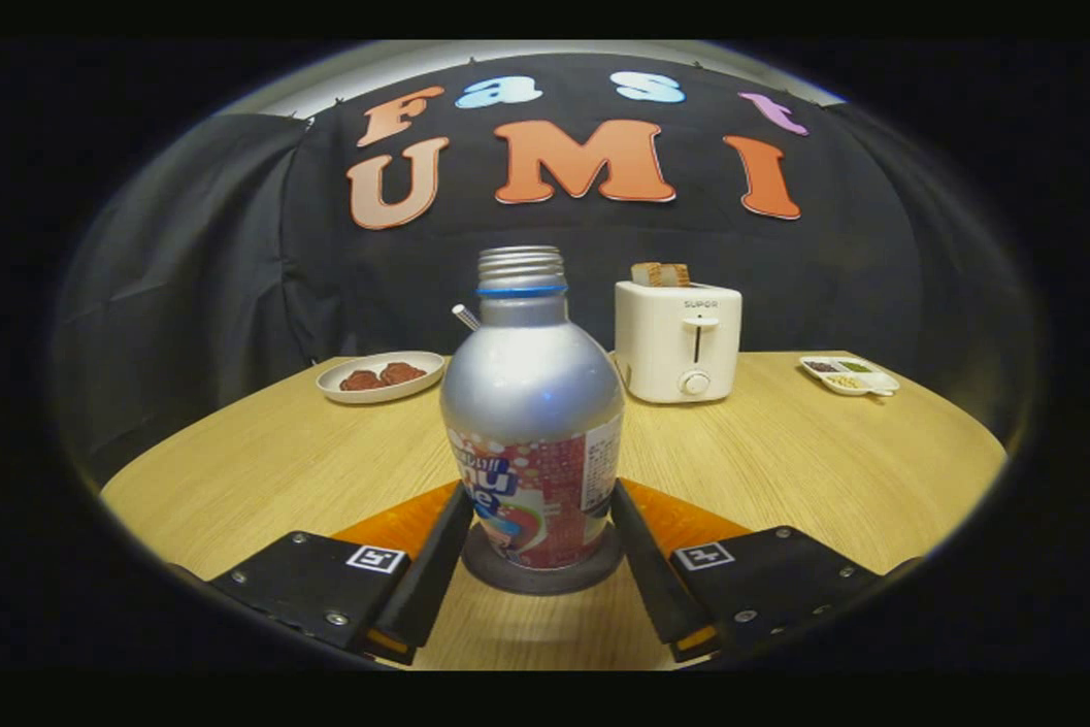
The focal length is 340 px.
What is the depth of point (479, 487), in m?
0.115
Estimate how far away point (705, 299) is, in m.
0.318
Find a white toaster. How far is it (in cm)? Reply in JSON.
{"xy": [674, 321], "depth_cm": 33.5}
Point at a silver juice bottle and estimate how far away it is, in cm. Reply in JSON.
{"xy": [533, 388], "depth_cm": 9.9}
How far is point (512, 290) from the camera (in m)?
0.101
